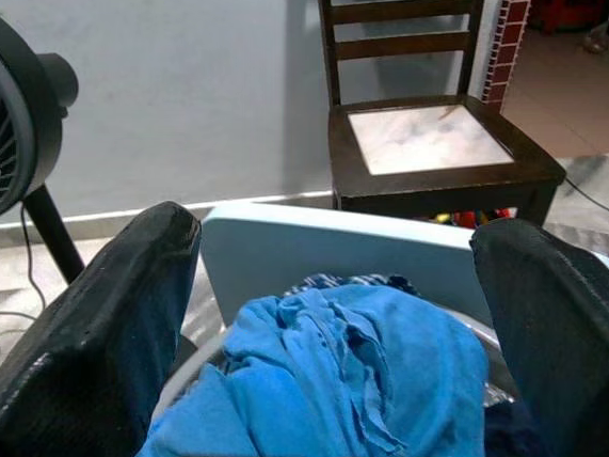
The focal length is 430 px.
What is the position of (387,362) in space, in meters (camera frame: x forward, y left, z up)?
(0.258, -0.050, -0.080)

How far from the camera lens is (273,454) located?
0.205m

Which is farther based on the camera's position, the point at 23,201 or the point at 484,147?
the point at 484,147

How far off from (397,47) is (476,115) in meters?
0.243

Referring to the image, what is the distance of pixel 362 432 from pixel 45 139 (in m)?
0.470

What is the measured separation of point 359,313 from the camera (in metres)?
0.291

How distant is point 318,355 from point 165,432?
0.094 m

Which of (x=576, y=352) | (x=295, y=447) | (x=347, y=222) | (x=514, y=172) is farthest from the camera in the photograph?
(x=514, y=172)

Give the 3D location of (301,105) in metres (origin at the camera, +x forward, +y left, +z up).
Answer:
(1.165, 0.008, 0.336)

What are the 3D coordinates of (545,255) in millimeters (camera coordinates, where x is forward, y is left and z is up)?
(77, -43, -5)

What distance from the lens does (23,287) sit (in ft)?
4.027

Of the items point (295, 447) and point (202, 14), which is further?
point (202, 14)

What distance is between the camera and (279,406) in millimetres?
223

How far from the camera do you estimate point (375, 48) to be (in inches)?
39.19

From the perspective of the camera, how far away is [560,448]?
0.073m

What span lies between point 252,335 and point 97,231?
125.2 cm

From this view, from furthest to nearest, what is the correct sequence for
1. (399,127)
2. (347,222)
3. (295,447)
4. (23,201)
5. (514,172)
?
1. (399,127)
2. (514,172)
3. (23,201)
4. (347,222)
5. (295,447)

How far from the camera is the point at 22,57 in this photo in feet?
1.513

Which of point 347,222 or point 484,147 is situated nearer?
point 347,222

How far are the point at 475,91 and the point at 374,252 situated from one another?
966 mm

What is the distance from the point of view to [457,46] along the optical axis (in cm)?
100.3

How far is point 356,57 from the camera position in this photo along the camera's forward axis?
1002 millimetres

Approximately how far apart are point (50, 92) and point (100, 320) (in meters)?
0.537
